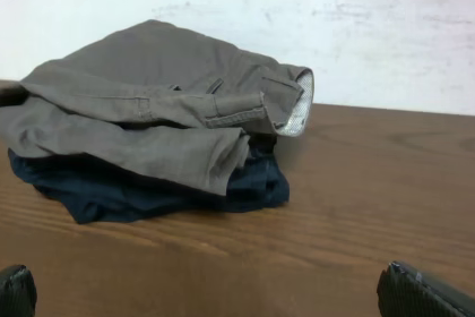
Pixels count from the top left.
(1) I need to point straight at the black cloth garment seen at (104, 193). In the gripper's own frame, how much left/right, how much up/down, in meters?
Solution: You'd move 0.097 meters left and 0.111 meters down.
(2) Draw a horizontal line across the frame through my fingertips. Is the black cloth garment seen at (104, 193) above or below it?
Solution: In the frame, the black cloth garment seen at (104, 193) is above the fingertips.
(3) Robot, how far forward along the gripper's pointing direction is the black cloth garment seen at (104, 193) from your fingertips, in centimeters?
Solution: Approx. 21.9 centimeters.
